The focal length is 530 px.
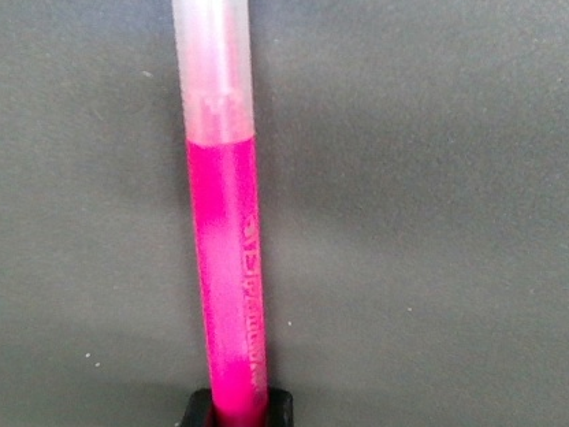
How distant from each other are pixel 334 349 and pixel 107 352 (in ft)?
0.216

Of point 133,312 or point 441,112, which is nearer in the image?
point 441,112

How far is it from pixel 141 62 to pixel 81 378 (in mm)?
94

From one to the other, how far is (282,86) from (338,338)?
0.070 meters

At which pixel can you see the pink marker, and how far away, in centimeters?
(227, 270), 12.4 centimeters

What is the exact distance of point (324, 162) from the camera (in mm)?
128

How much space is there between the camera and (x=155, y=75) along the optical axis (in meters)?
0.122

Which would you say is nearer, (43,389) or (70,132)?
(70,132)

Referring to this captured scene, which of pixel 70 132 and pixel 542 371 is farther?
pixel 542 371

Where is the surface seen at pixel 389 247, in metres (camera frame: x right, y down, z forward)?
(0.027, 0.009, 0.136)

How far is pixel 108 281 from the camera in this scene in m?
0.142

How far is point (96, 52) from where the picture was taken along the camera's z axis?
0.121 metres

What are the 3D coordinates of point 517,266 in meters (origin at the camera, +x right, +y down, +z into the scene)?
(0.060, 0.014, 0.137)

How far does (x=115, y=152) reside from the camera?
0.129 meters

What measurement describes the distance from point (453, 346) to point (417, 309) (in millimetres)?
16

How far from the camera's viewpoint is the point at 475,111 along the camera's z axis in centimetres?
12.3

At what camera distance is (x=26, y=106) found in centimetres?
12.5

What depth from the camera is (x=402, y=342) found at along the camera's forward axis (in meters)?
0.147
